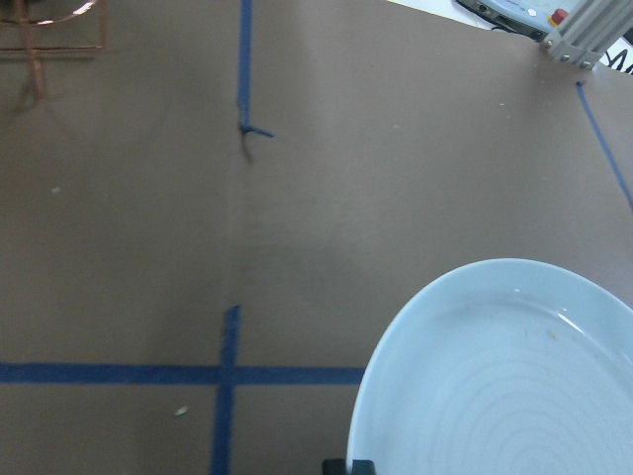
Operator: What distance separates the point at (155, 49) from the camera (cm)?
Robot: 34.8cm
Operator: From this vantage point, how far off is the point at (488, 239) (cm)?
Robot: 36.5cm
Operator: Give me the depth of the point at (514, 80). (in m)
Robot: 0.502m
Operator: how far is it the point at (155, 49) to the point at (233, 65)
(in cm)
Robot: 5.9cm
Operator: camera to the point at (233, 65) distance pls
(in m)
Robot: 0.367m
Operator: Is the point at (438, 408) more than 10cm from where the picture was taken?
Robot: yes
